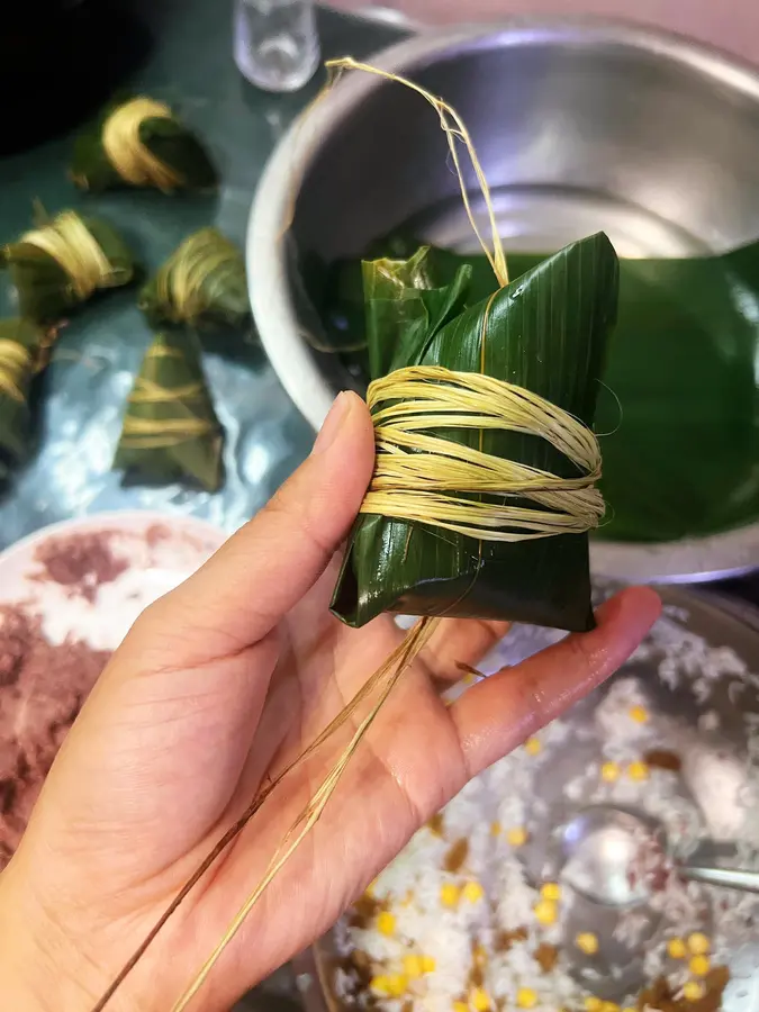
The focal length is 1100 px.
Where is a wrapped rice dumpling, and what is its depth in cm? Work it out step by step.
Pixel: (521, 355)
Opposite edges: (450, 615), (514, 281)
Size in pixels = √((514 − 450)² + (615 − 281)²) = 340 px
Real size ≈ 7.4 cm
Distance = focal length × real size / size in pixels = 1100 × 7.4 / 340 = 23.9 cm
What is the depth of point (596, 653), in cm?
29.7
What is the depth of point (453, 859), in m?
0.343
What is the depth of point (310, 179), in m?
0.340
